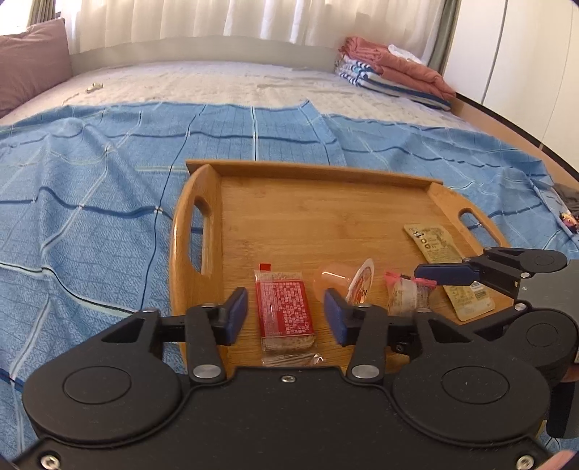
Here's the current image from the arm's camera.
The red packet seen at (284, 307) sits 0.176 m from the camera.
A straight line from the red packet seen at (284, 307) to the point at (351, 200) would be 0.175 m long.
A straight line from the point at (474, 77) to the point at (257, 258) would be 1.461 m long.
Seen from the camera, the point at (407, 185) lies at a depth of 0.363 m.
